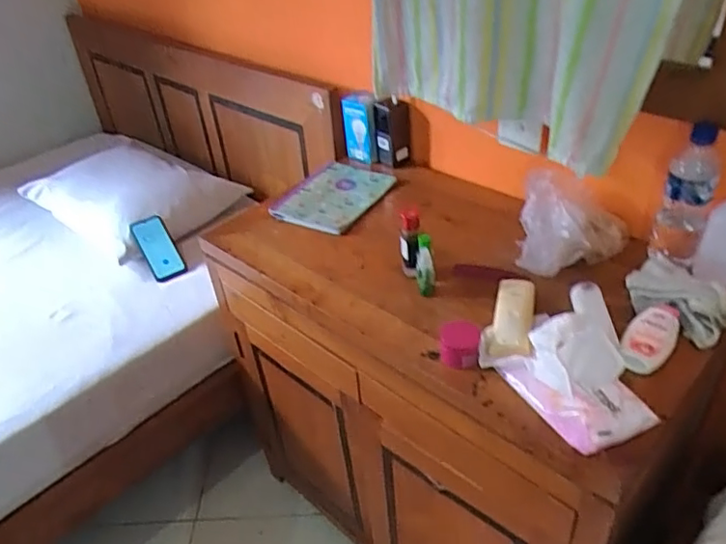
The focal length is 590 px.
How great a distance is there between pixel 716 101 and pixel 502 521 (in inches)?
26.51

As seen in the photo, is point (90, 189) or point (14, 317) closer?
point (14, 317)

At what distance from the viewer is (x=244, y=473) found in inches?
58.75

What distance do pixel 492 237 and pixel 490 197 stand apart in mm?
89

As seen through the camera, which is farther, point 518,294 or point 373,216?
point 373,216

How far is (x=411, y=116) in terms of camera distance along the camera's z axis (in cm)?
117.7

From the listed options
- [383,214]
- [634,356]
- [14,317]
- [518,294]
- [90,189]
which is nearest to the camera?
[634,356]

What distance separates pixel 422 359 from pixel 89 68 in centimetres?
171.2

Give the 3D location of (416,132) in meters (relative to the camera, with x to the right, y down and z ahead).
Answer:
(0.109, -0.283, 1.202)

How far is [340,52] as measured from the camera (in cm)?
114.3

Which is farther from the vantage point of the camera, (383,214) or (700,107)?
(383,214)

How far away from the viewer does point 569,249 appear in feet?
2.902

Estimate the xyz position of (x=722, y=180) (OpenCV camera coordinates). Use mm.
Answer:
(496, -126, 816)

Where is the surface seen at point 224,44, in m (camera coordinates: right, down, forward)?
(-0.342, -0.562, 1.462)

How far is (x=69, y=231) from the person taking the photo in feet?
5.014

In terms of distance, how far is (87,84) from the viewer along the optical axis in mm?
2017

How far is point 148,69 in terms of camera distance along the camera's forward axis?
1.683m

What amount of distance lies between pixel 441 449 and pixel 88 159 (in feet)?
4.494

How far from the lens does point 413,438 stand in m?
0.876

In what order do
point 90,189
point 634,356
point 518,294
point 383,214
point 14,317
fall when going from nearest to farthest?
point 634,356
point 518,294
point 383,214
point 14,317
point 90,189

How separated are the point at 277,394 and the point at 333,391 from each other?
232 millimetres

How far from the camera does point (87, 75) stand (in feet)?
6.540

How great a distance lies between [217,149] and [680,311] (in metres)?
1.218
